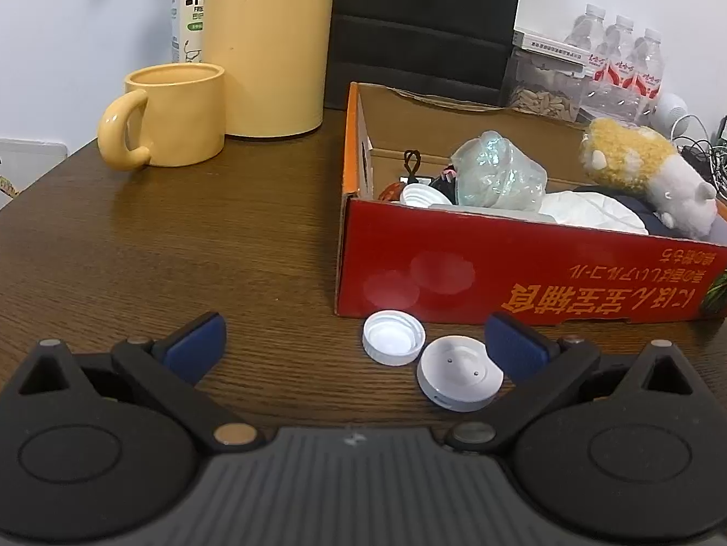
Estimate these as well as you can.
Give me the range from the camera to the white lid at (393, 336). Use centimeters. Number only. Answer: 19
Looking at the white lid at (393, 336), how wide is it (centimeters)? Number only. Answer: 3
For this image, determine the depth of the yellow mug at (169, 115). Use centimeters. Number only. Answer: 31
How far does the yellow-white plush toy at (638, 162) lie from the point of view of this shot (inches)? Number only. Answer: 10
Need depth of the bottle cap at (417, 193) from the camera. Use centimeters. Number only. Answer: 27
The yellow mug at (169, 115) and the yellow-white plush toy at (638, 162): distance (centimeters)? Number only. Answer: 39
